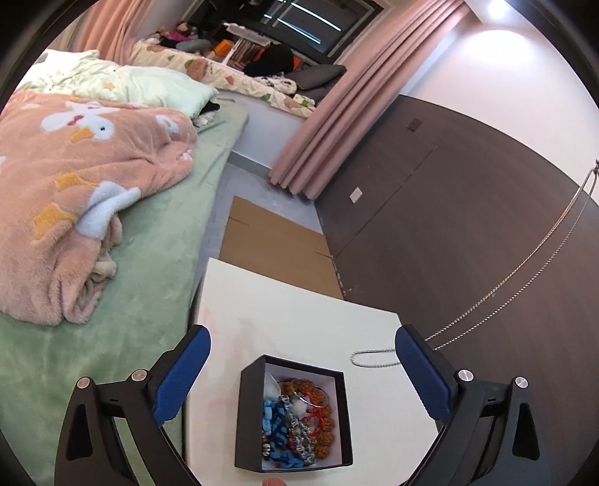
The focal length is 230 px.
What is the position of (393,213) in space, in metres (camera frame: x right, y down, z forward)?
(0.472, -0.236, 1.102)

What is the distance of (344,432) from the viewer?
19.3 cm

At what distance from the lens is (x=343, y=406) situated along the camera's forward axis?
21.5cm

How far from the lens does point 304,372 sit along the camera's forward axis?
0.228 m

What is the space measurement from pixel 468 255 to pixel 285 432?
839 millimetres

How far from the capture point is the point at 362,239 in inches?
49.04

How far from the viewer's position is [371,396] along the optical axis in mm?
309

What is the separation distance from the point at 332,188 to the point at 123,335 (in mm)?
1712

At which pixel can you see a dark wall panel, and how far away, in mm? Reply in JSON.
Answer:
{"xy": [449, 194], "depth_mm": 829}

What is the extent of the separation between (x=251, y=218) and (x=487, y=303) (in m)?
1.198

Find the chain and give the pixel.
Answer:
(517, 270)

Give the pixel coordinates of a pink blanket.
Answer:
(75, 180)

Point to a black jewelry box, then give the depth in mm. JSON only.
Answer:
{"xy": [294, 411], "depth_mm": 202}

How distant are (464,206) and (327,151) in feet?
3.376

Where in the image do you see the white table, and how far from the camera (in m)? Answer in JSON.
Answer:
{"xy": [292, 318], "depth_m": 0.337}

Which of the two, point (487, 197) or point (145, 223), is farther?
point (487, 197)

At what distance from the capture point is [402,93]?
1.284 m

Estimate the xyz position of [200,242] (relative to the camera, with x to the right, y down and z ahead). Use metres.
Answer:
(-0.163, -0.027, 0.347)

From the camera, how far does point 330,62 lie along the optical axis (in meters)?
1.731

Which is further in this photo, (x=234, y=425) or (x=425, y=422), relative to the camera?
(x=425, y=422)

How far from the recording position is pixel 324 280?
124.4cm

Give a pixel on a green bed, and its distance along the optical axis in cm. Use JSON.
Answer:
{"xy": [150, 239], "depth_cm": 27.7}

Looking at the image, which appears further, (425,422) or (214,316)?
(425,422)
